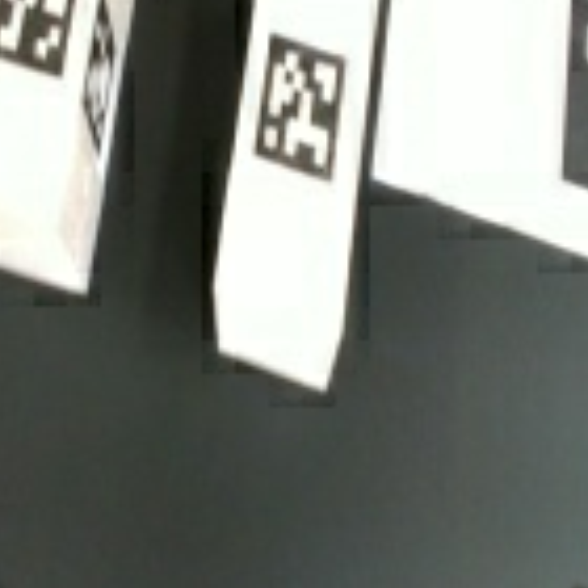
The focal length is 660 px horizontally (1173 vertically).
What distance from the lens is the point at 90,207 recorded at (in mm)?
177

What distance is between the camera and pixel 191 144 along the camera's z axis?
0.631 feet

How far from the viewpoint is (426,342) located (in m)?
0.186

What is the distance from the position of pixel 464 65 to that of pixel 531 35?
2.1 cm

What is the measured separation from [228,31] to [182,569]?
9.0cm

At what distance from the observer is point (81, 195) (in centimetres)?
17.0

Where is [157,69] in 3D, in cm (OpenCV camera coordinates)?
(-4.1, -3.8, 19.6)

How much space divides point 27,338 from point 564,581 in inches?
5.80

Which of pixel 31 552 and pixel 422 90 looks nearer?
pixel 31 552

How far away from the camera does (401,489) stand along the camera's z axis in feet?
0.586

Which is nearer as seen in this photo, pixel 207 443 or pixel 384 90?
pixel 207 443

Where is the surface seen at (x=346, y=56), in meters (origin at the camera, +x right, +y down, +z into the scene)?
(0.013, -0.033, 0.167)

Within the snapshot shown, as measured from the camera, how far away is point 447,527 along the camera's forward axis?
17.8 cm

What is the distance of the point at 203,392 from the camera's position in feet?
0.589

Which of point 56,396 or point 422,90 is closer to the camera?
point 56,396

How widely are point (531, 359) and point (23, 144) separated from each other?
5.40 inches

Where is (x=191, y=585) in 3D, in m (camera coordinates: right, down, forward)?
(-0.027, 0.043, 0.170)

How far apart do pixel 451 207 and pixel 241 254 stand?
0.228 ft

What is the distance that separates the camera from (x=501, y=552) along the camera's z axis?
0.178 m

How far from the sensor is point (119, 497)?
17.3 centimetres

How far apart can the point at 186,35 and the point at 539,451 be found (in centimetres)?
11.9
